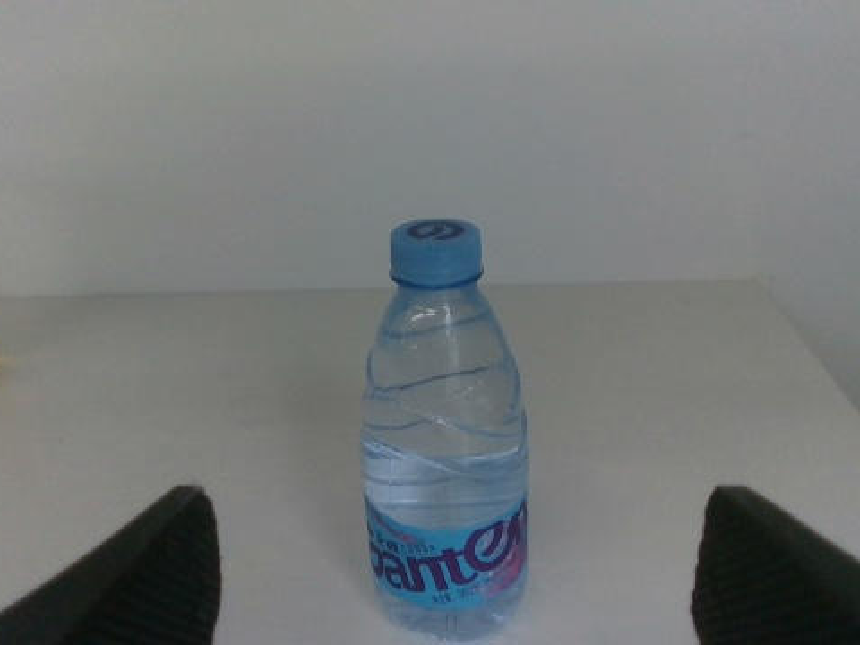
How far are the fingers' ends from the bottle at (443, 412) in cm? Leave out the unit. Answer: 15.2
